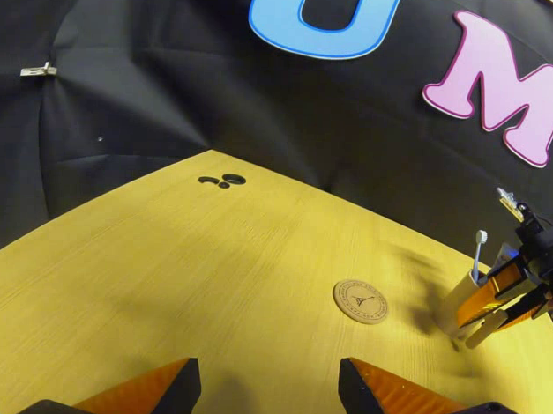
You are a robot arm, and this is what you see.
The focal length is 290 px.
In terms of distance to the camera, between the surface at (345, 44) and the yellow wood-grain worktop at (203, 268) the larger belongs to the surface at (345, 44).
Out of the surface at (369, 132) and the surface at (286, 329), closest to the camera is the surface at (286, 329).
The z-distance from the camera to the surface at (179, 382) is 10.4 cm.
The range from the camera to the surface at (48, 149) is 49.7 cm.
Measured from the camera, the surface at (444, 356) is 29.6 cm away.
